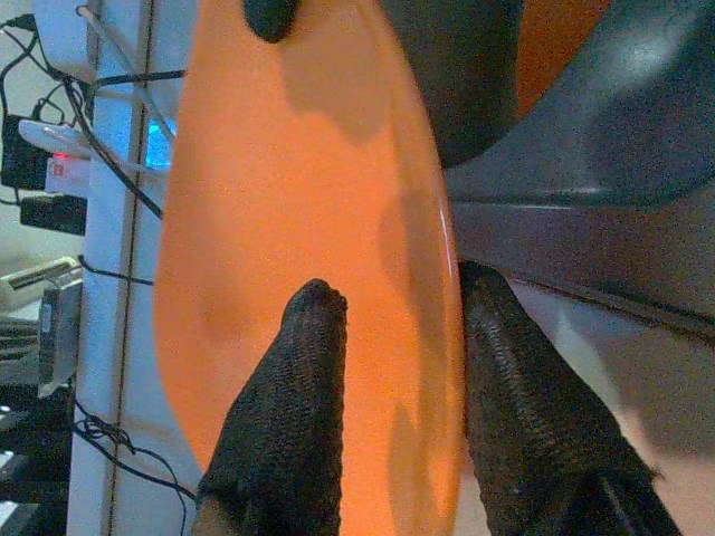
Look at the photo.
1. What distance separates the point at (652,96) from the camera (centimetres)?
8.8
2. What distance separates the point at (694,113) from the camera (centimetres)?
7.8
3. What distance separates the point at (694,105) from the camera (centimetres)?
7.8
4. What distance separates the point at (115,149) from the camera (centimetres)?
44.1
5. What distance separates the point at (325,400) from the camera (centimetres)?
6.7
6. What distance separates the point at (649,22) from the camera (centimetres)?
9.2
